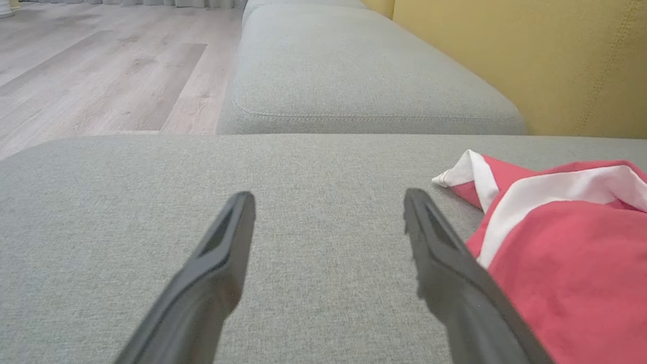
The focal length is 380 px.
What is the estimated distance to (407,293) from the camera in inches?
9.83

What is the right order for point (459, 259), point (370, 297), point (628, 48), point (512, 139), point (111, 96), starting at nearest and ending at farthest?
point (459, 259) → point (370, 297) → point (512, 139) → point (628, 48) → point (111, 96)

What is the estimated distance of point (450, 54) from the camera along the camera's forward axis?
3.479ft

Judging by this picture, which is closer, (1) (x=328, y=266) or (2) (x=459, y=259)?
(2) (x=459, y=259)

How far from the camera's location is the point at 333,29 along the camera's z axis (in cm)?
103.5

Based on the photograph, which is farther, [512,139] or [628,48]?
[628,48]

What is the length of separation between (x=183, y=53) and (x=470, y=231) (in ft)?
7.011

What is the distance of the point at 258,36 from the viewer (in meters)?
0.992

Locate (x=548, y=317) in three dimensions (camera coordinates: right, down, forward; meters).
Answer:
(0.121, 0.073, 0.201)

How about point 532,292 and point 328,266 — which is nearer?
point 532,292

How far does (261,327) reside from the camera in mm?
226

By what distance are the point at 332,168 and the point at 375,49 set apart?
0.586 meters

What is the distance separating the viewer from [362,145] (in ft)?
1.447

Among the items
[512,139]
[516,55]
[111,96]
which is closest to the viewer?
[512,139]

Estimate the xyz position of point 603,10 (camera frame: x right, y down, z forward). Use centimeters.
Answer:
(45.2, -27.7, 58.1)

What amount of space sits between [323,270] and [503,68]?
75.8 centimetres

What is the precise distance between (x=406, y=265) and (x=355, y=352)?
3.05 inches

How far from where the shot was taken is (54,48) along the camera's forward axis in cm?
203.6

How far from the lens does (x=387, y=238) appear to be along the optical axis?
29.1cm

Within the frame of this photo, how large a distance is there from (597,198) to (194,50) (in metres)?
2.252

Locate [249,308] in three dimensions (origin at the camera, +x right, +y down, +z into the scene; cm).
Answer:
(-4.6, 7.8, 23.6)

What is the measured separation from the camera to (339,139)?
466 millimetres

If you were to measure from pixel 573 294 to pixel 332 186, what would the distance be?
204 mm
